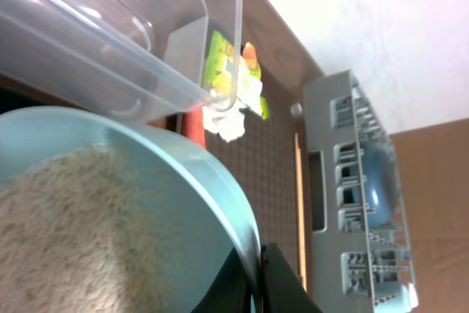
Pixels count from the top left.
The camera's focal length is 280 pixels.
Sideways and up-down adjustment to point the claw at the light blue cup at 32,134? Answer: 92 mm to the left, 29 mm up
Robot, how far forward along the gripper's pointing direction is the light blue cup at 32,134 from your fingertips? Answer: about 38 mm
